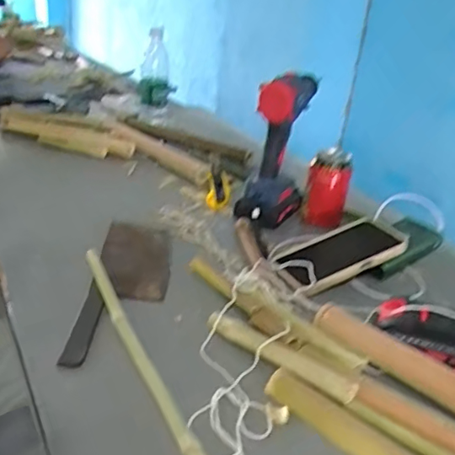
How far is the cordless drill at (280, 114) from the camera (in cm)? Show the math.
Edges: (297, 72), (263, 228)
Real span across the line of sight: about 24.9 cm
Span in the image = sqrt((297 - 263)^2 + (228 - 72)^2) = 160 px
Focal length: about 530 px
Depth = focal length * real span / span in the image = 530 * 24.9 / 160 = 82.5 cm
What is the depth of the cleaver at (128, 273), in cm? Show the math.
Edges: (130, 222), (73, 368)
Real span across the line of sight: about 19.5 cm
Span in the image = sqrt((130 - 73)^2 + (368 - 222)^2) = 157 px
Depth = focal length * real span / span in the image = 530 * 19.5 / 157 = 65.8 cm
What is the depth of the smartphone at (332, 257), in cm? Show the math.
Edges: (284, 280), (398, 230)
Real span across the line of sight: about 16.6 cm
Span in the image = sqrt((398 - 284)^2 + (280 - 230)^2) = 124 px
Depth = focal length * real span / span in the image = 530 * 16.6 / 124 = 71.0 cm
